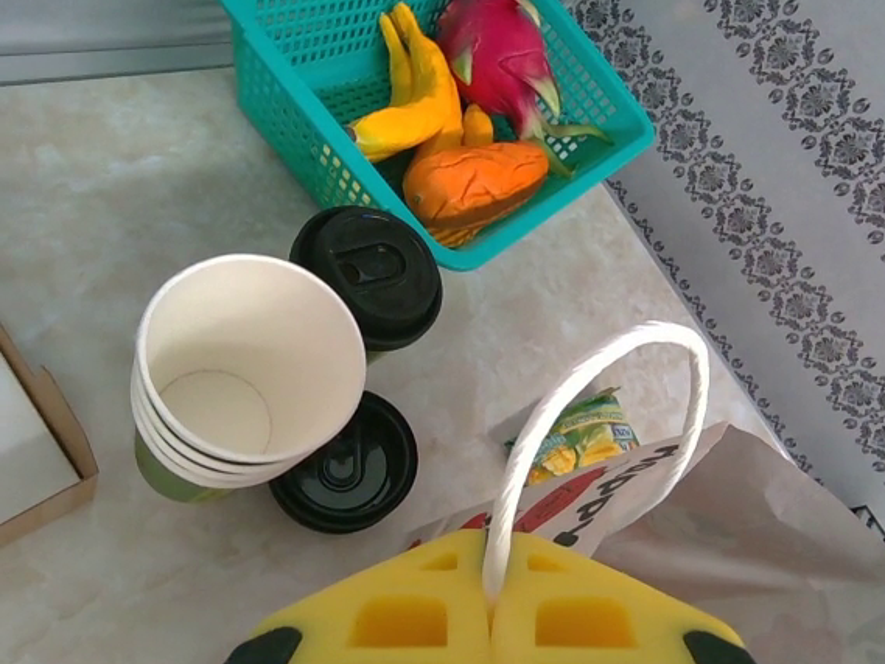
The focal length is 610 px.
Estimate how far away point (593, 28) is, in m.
0.734
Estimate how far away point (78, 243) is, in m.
0.372
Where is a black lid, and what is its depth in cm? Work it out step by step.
Position in the image: (347, 487)
Edges: (301, 524), (406, 424)
Apparent size = sqrt((406 - 301)^2 + (524 - 424)^2) = 145 px
True size: about 8.8 cm
Distance from the camera = focal length * true size / apparent size = 610 * 8.8 / 145 = 37.0 cm
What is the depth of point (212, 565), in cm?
34.1
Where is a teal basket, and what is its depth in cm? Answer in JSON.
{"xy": [305, 33], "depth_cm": 48.9}
